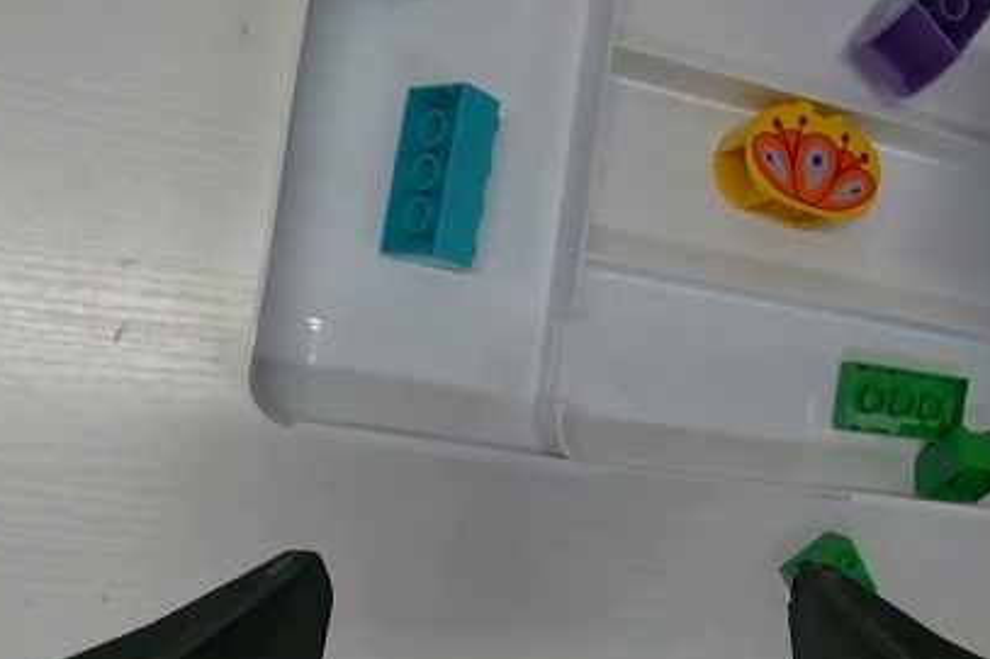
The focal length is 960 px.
How deep is the small green brick at (x=906, y=402) relative to the fingertips, in the gripper's pointing direction? A rough figure will do.
0.23 m
Sideways move to line up with the small green brick at (x=906, y=402), please. A rough figure will do.
right: 0.15 m
